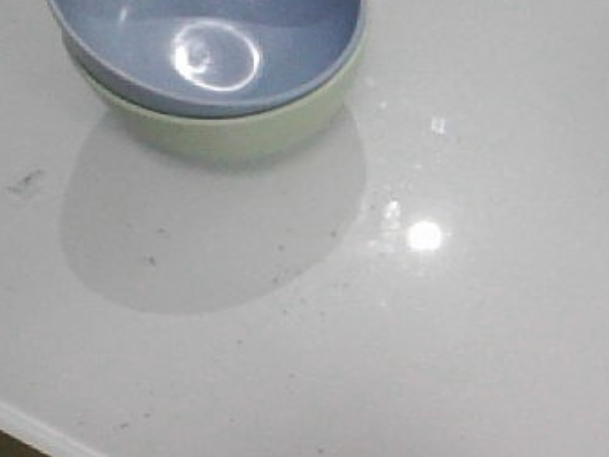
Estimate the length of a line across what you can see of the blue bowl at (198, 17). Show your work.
Physical size ≈ 12.8 cm
Opposite edges: (57, 18), (363, 18)
Size in the image = 363 - 57 = 306 px
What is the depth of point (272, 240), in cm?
41.4
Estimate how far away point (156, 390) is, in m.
0.376
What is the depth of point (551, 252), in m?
0.420
